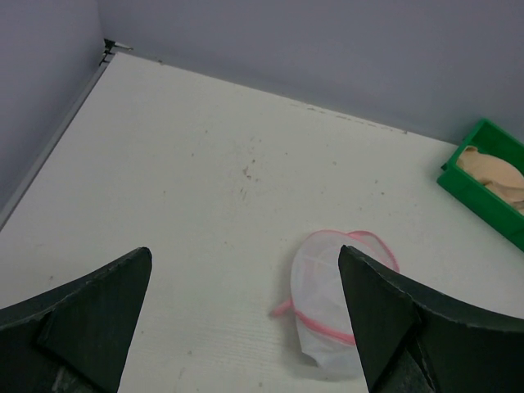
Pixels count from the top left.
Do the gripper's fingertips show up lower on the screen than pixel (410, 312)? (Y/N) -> N
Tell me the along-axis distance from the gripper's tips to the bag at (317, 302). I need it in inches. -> 3.7in
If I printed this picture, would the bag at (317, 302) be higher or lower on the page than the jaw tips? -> lower
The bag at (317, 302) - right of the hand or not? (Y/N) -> Y
